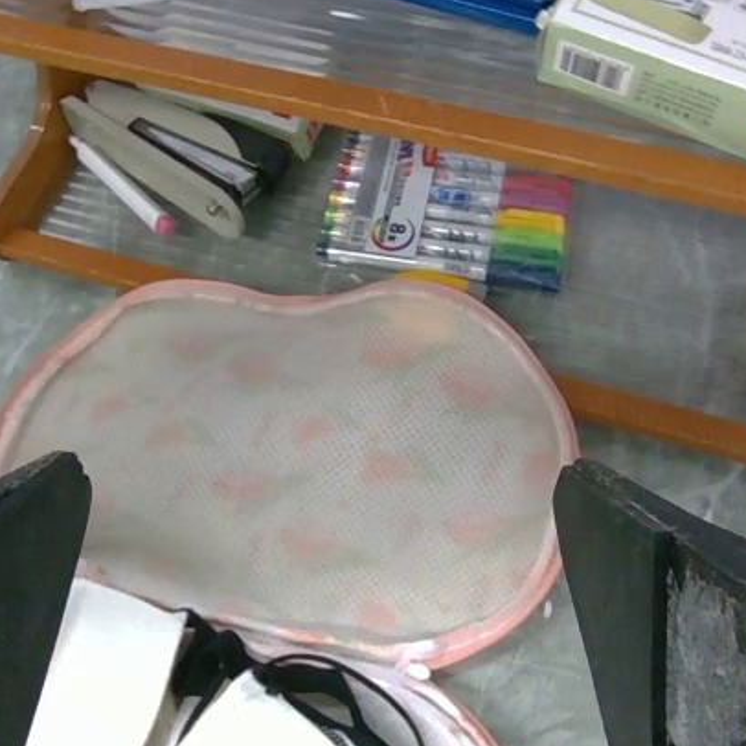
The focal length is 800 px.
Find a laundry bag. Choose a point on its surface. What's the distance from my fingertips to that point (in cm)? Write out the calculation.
Where the fingertips would meet: at (319, 478), depth ≈ 14.9 cm
Laundry bag: at (322, 438), depth ≈ 42.5 cm
Ahead = object depth − fingertip depth = 42.5 − 14.9 = 27.6 cm
Right of the fingertips ≈ -0.9 cm
Down from the fingertips ≈ 1.3 cm
Distance = √(ahead² + right² + down²) = √(27.6² + (-0.9)² + 1.3²) = 27.6 cm
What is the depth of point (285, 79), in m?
0.352
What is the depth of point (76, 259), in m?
0.484
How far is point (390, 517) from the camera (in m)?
0.416
